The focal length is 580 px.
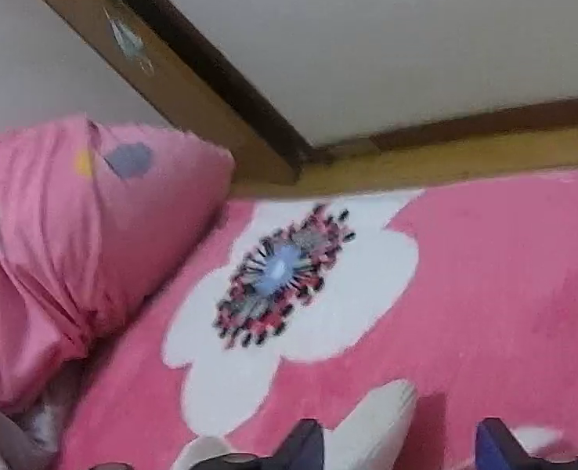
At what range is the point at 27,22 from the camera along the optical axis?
2292 mm

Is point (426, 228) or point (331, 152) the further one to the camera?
point (331, 152)

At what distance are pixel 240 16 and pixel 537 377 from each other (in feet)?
5.012

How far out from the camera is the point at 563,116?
3.624 ft

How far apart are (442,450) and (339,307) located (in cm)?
12.5

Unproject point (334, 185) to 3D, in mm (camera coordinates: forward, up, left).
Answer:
(1756, 150, -136)

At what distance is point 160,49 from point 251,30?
39.1cm

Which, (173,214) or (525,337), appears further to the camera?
(173,214)

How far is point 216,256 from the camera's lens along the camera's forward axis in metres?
0.520

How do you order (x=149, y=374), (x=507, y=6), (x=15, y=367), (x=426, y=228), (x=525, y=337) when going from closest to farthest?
(x=525, y=337) → (x=426, y=228) → (x=149, y=374) → (x=15, y=367) → (x=507, y=6)

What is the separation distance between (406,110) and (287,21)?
38.4cm

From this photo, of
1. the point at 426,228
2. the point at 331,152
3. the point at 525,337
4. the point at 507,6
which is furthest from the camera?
the point at 331,152

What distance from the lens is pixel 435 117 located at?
1383mm

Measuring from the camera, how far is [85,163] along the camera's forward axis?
56.1 cm

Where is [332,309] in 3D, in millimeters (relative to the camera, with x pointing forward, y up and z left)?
(309, -39, -23)

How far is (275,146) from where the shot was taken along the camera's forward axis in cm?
191.6

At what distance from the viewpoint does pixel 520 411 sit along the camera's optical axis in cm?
17.5

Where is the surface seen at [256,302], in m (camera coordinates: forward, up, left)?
(0.388, -0.045, 0.022)

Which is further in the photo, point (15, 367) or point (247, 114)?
point (247, 114)

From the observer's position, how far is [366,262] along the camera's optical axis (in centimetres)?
31.5

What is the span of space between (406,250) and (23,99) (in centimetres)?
238.3

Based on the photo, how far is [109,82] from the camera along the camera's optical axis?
240.6 centimetres

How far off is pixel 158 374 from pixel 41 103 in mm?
2193
